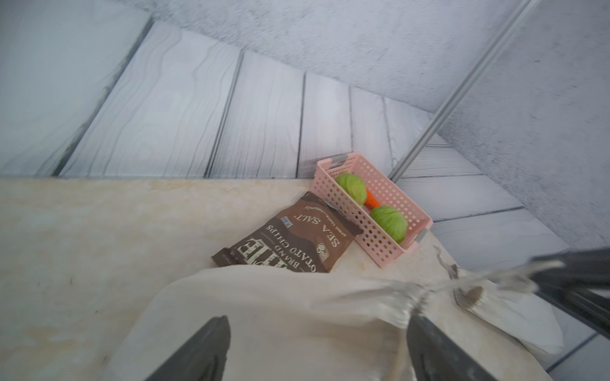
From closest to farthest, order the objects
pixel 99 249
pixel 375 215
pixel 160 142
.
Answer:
pixel 99 249
pixel 160 142
pixel 375 215

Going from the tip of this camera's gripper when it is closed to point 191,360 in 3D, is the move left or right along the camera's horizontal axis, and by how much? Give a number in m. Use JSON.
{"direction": "left", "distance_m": 0.038}

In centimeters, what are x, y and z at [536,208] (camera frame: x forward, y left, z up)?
(58.1, -61.3, -1.6)

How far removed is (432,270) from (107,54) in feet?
2.628

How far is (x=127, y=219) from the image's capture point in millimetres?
333

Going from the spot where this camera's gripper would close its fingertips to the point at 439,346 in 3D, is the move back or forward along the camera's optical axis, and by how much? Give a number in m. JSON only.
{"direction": "back", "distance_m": 0.023}

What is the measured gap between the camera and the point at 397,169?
2.563ft

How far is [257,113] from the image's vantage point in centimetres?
48.1

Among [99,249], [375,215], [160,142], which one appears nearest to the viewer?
[99,249]

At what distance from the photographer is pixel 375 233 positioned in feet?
1.509

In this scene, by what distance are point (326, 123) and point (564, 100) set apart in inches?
23.93

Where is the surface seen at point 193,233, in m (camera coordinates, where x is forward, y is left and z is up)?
(0.364, 0.202, -0.051)

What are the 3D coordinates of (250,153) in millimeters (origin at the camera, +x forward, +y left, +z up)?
(492, 143, 104)

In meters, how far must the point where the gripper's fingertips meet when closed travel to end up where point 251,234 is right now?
0.305

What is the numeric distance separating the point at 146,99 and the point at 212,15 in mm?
224

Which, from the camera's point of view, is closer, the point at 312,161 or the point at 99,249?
the point at 99,249

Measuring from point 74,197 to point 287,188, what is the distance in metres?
0.367

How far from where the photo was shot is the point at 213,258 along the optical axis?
338mm

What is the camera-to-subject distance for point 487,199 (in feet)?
2.145

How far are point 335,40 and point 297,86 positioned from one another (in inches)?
6.01

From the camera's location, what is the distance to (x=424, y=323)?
0.279 ft

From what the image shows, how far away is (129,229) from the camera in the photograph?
1.066 ft

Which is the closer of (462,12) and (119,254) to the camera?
(119,254)

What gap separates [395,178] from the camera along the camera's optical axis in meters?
0.802

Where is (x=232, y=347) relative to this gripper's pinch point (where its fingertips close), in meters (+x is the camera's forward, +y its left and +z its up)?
(0.137, 0.087, -0.099)

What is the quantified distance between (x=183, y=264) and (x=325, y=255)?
23.7 cm

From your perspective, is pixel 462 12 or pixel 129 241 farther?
pixel 462 12
